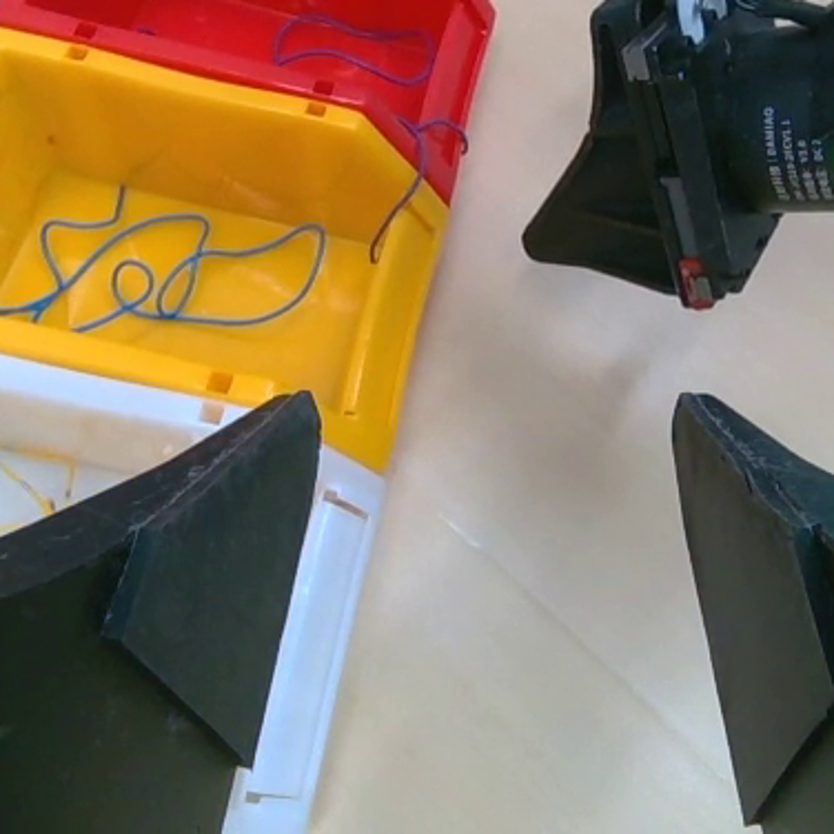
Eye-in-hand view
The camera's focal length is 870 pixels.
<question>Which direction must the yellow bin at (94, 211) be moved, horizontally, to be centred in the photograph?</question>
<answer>right</answer>
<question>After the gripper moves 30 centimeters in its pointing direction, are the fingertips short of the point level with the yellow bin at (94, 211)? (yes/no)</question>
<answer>No.</answer>
